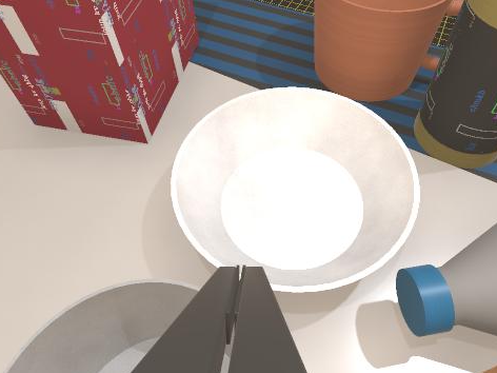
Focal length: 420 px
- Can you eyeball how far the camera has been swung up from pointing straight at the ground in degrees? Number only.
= 34
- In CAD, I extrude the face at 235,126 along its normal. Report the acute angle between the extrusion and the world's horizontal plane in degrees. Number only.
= 33
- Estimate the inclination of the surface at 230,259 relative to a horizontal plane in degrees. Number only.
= 57
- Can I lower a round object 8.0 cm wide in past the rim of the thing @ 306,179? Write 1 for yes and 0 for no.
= 1
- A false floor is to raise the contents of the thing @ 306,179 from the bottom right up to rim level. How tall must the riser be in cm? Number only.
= 3.1
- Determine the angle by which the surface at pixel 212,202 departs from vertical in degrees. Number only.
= 36
